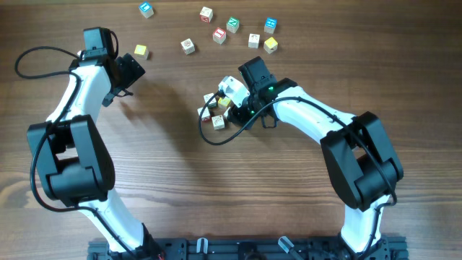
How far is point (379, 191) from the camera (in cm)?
49.6
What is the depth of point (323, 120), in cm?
53.0
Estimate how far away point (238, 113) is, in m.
0.818
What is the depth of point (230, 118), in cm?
89.7
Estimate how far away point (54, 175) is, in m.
0.496
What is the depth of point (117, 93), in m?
0.838
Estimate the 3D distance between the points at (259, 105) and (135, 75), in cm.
35.3
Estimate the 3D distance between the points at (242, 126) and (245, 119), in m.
0.019
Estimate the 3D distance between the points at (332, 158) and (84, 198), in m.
0.398
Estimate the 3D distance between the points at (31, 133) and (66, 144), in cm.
5.6
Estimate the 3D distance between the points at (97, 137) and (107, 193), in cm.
9.8
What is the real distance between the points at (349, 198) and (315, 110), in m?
0.152
